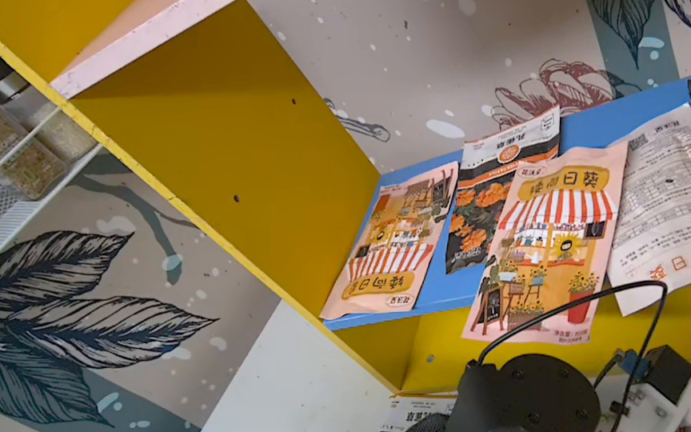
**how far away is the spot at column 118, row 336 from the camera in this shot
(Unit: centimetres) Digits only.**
84.1

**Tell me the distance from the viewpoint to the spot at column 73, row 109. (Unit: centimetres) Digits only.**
43.6

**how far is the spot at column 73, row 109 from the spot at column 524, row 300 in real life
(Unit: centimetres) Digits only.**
33.0

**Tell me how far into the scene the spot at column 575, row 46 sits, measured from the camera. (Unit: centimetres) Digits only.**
64.9

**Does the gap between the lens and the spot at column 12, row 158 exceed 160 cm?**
no

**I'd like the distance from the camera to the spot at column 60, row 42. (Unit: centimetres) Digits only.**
43.9

